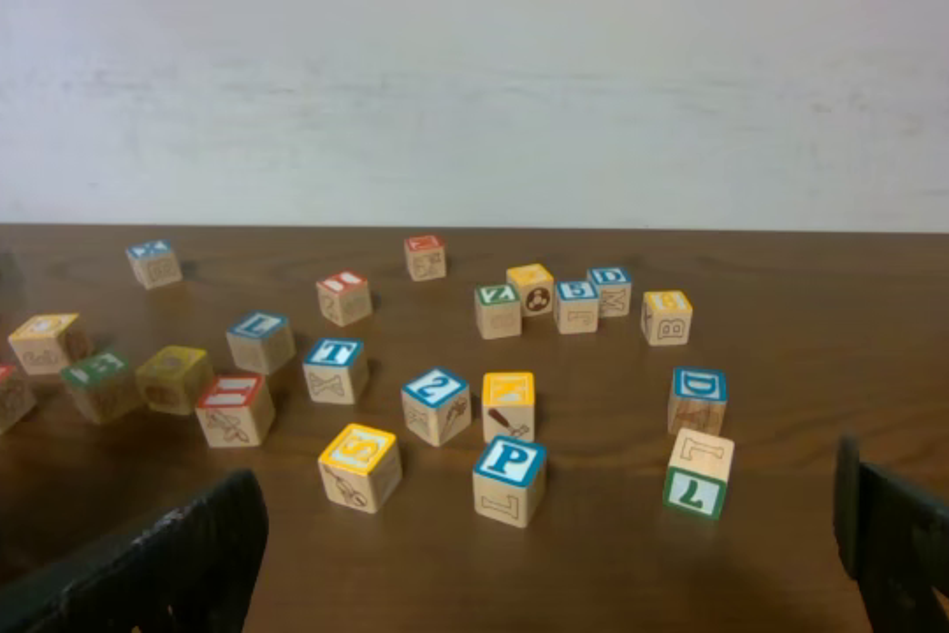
1. Does moving the patterned cube at (x=434, y=394) rightward, as the camera sees it, eat into the gap between it and the yellow-faced cube at (x=665, y=315)?
Yes
2. If I slice the image with a vertical cut through the gripper, which piece, left or right, would not contain the yellow-faced cube at (x=665, y=315)?
Left
